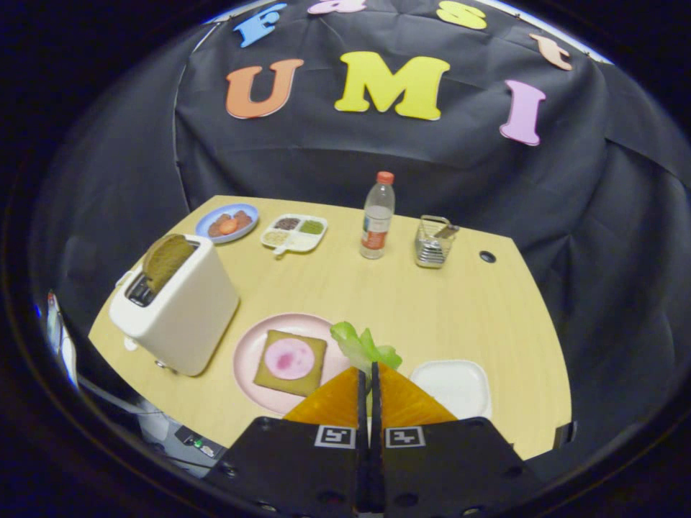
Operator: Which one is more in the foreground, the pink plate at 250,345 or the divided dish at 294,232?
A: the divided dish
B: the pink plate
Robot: B
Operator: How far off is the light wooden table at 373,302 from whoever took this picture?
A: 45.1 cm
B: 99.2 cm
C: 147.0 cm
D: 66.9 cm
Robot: A
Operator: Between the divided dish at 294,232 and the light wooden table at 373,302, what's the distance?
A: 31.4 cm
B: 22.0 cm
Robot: A
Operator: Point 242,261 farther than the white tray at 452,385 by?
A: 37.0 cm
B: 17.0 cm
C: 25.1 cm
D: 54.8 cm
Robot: C
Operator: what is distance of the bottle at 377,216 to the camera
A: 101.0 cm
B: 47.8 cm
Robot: B
